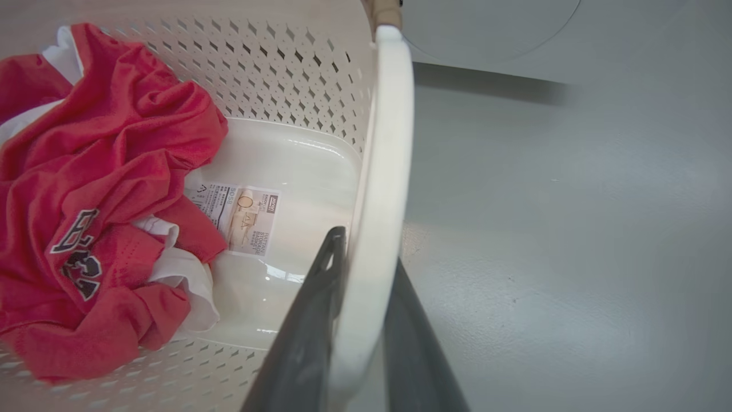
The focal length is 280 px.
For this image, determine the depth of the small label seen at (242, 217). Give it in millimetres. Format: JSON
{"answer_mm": 212}
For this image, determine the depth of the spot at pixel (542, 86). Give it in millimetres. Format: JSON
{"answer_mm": 227}
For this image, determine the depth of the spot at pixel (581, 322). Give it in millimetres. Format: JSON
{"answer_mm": 190}
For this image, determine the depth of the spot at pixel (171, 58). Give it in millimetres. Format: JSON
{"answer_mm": 190}
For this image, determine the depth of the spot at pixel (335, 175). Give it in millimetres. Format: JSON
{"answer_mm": 218}
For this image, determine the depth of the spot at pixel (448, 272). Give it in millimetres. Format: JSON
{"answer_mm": 209}
